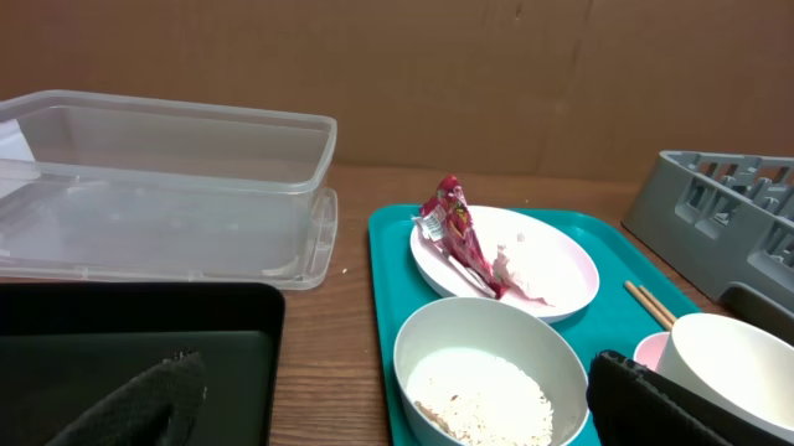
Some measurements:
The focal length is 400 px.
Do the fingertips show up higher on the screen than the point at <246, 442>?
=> yes
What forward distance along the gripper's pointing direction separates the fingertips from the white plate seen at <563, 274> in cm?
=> 27.5
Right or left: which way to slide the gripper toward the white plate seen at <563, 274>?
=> right
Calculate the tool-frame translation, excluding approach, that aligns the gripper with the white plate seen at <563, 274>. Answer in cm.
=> 16.9 right, 15.4 down
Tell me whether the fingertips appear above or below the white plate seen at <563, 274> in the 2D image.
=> below
